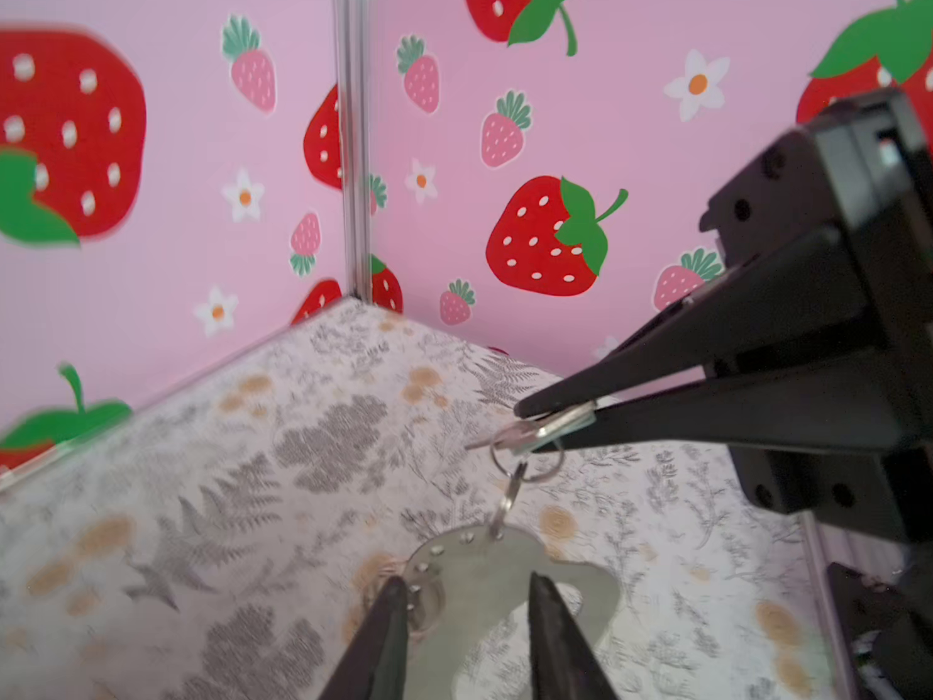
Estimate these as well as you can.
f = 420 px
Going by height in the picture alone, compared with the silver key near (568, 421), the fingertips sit lower.
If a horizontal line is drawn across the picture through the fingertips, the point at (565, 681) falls below it.
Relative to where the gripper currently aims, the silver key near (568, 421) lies 26 mm to the right and 26 mm up.
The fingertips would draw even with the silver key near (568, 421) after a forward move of 28 mm.
